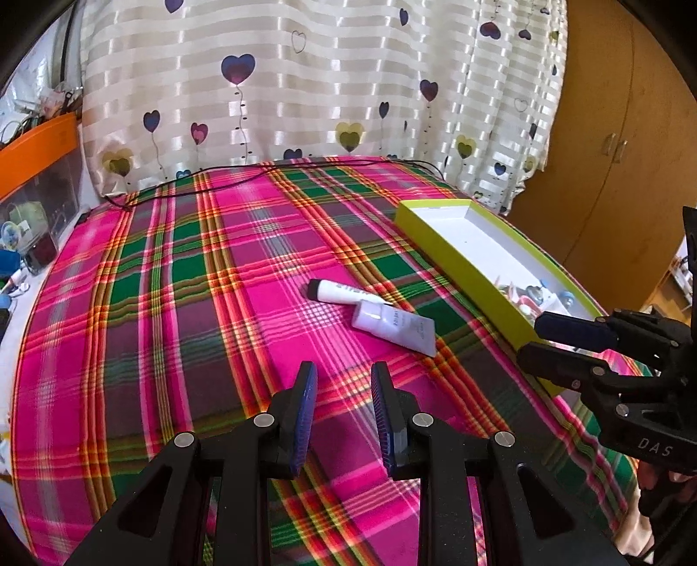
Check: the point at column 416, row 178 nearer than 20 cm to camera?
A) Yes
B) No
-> B
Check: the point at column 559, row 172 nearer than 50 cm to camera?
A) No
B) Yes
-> A
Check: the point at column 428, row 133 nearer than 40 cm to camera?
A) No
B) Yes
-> A
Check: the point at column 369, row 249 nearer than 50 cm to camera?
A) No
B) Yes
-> B
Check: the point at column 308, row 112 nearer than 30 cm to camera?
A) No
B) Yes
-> A
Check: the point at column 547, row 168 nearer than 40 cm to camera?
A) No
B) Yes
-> A
